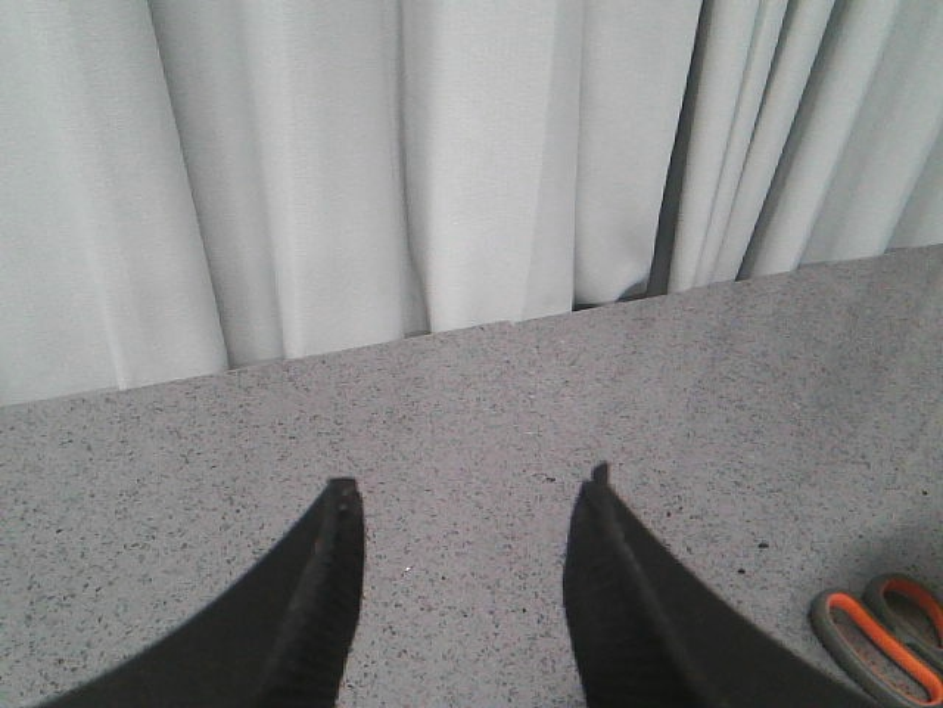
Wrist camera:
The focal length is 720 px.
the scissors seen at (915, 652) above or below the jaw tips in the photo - below
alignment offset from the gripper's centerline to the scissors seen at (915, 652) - right: 0.232m and down: 0.219m
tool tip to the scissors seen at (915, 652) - 0.373m
